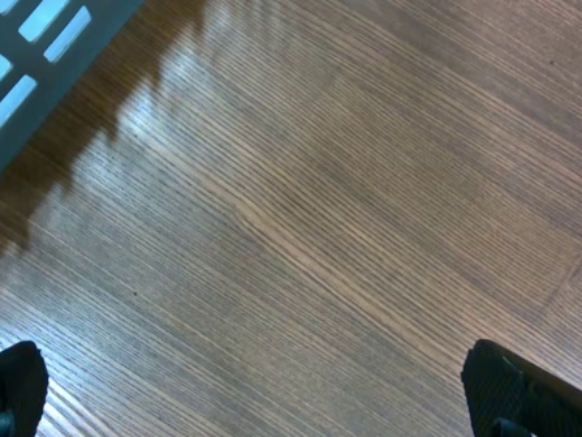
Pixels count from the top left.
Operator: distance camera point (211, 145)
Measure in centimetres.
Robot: 22 cm
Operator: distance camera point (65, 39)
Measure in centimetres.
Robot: 18 cm
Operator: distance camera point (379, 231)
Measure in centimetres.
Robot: 23 cm
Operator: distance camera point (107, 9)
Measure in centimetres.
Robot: 19 cm
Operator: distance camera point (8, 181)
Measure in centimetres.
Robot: 21 cm
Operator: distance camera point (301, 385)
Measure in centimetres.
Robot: 22 cm
